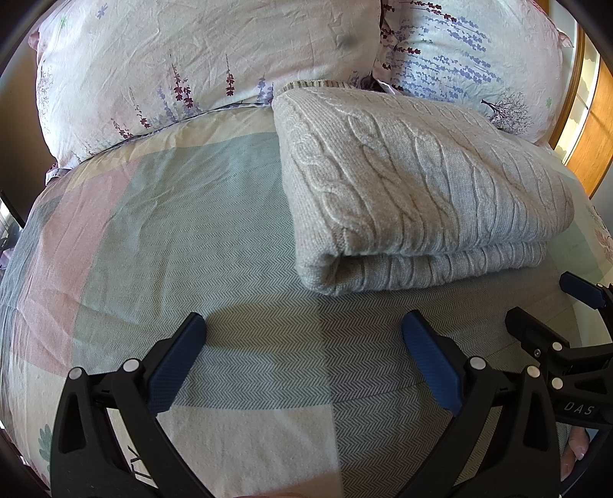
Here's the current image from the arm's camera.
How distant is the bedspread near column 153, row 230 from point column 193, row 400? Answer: 12.8 centimetres
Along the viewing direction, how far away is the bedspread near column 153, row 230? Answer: 17.7 centimetres
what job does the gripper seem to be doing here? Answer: It seems to be folding or tidying a knitted item on a bed.
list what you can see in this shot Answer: A folded cable-knit item, floral pillows, a bed with a patterned sheet, and black gripper fingers.
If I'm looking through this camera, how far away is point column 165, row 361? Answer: 7.5 centimetres
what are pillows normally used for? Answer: resting your head on
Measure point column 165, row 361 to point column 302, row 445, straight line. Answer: 7.6 centimetres
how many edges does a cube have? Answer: 12
